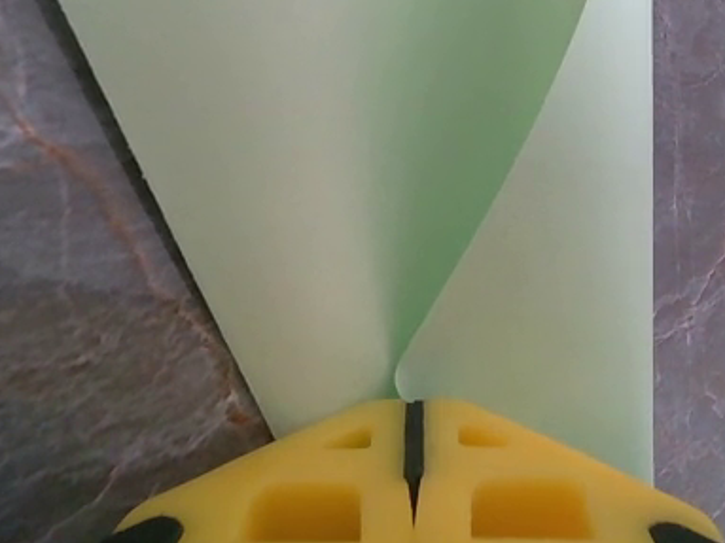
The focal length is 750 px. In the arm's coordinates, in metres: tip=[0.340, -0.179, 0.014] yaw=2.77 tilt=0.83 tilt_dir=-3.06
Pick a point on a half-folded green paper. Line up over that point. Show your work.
Half-folded green paper: at (377, 142)
Where the gripper would land: (392, 428)
Offset right in the image ~ -0.003 m
Offset up in the image ~ 0.038 m
Image right, in the arm's axes = (cos(yaw), sin(yaw)) = (cos(2.77), sin(2.77)) = (-0.932, 0.363)
Image up, in the arm's axes = (-sin(yaw), cos(yaw)) = (-0.363, -0.932)
Move = offset right * image right + offset up * image up = -0.003 * (-0.932, 0.363) + 0.038 * (-0.363, -0.932) = (-0.011, -0.037) m
New position = tip + move = (0.340, -0.179) + (-0.011, -0.037) = (0.329, -0.216) m
Length of the move = sqrt((-0.011)**2 + (-0.037)**2) = 0.039 m
Already lined up (within 0.02 m)? 0.039 >= 0.02, so no
